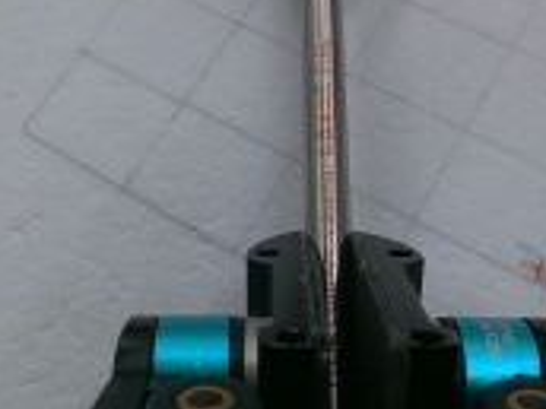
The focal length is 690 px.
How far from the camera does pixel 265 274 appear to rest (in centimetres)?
9.2

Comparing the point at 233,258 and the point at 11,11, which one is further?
the point at 11,11

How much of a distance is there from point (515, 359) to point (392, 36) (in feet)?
0.243

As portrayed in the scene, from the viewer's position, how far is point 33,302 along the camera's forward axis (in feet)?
0.389

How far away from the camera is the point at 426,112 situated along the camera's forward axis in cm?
12.7

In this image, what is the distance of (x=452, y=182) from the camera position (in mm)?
121

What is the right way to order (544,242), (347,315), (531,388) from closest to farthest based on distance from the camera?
(531,388)
(347,315)
(544,242)

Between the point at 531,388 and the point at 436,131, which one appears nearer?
the point at 531,388

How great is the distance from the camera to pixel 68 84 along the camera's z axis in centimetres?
13.5

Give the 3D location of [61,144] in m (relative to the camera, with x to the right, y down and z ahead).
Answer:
(-0.040, -0.011, 0.130)

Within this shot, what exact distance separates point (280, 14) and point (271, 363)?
82 millimetres

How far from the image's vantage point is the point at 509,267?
0.376 feet

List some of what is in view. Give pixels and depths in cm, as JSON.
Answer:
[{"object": "thin metal shaft", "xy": [319, 84], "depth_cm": 11.6}]

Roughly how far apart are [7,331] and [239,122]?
0.183ft

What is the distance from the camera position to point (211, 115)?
0.427ft

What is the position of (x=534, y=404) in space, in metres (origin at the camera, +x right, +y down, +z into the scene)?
(0.027, 0.021, 0.071)

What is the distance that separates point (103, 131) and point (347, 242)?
0.058 m

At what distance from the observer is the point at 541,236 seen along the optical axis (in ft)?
0.382
